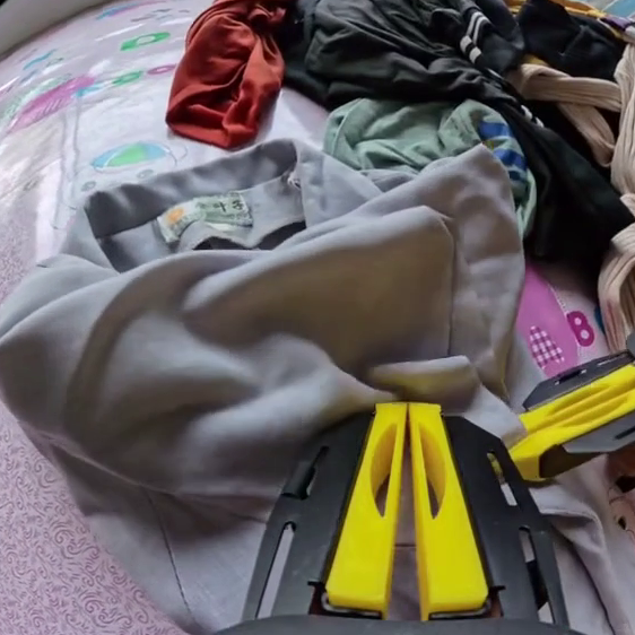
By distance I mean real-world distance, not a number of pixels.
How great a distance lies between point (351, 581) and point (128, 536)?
0.405 feet

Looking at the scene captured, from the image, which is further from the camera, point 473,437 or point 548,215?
point 548,215

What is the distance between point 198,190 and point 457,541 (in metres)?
0.233

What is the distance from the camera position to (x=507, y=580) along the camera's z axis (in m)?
0.042

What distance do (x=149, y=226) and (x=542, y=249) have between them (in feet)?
1.010

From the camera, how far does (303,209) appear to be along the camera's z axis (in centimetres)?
20.6

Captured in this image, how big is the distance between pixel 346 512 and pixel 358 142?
272 mm

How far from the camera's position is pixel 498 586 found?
0.138ft

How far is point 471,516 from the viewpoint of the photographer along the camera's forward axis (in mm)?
61

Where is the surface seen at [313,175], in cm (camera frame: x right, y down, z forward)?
(-0.6, -8.7, 19.4)

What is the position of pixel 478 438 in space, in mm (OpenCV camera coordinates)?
(52, 38, 88)

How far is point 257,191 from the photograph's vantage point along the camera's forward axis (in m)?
0.217

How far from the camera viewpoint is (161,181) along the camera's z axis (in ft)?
0.638

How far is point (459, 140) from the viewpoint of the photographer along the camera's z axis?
0.255 m

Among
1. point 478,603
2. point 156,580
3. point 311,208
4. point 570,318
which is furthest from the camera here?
point 570,318

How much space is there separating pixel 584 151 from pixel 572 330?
304 millimetres

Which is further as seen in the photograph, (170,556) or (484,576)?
(170,556)

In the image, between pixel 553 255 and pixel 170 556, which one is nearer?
pixel 170 556

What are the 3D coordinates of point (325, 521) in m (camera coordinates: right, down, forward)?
(0.000, 0.049, 0.068)

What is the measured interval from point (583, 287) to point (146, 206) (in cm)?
37.8

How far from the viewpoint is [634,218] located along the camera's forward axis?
193 millimetres

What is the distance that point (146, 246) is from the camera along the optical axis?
0.600 ft

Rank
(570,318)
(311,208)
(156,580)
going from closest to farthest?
(156,580) < (311,208) < (570,318)
